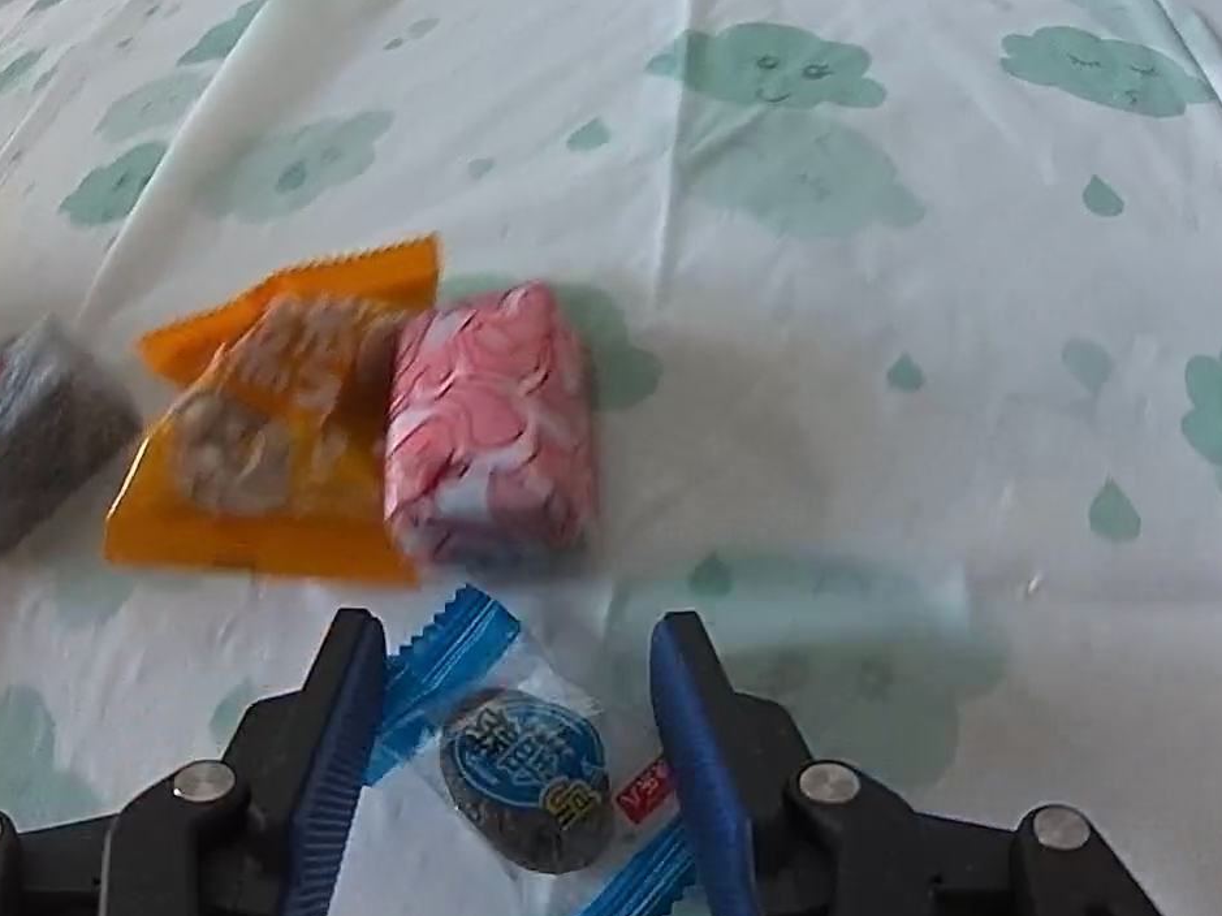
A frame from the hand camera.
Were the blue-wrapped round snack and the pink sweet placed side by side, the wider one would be the pink sweet.
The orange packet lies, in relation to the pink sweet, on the left side of it in the image.
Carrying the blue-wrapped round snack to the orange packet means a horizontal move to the left in the frame.
